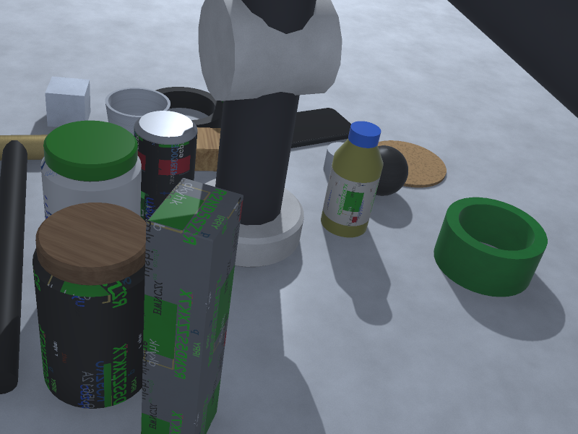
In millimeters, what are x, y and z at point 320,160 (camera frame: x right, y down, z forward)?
(38, -68, 831)

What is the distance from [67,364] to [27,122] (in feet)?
1.406

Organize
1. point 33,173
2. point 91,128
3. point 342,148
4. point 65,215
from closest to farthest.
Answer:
point 65,215
point 91,128
point 342,148
point 33,173

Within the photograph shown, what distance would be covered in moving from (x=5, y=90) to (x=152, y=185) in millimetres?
387

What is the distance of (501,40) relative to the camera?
409 millimetres

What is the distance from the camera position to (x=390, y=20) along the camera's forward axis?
127.9 centimetres

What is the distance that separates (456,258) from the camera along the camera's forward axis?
66.8 centimetres

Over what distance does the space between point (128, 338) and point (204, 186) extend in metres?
0.135

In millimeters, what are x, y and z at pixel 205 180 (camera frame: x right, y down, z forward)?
(-92, -40, 762)

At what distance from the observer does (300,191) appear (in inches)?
30.37

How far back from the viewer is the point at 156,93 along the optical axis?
74.0 cm

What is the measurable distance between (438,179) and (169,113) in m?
0.369

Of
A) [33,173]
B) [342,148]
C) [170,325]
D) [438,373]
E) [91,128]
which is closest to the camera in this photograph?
[170,325]

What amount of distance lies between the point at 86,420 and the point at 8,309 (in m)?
0.112

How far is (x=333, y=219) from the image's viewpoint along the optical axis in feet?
2.318

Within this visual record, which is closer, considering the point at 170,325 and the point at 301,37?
the point at 170,325

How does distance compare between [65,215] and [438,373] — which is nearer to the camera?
[65,215]

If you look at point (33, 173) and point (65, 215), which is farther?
point (33, 173)

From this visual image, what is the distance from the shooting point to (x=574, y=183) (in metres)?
0.875

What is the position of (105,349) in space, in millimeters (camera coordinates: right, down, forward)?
(-123, 89, 462)

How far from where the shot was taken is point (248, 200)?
2.070 feet

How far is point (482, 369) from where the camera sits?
1.928 feet

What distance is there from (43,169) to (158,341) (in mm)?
179
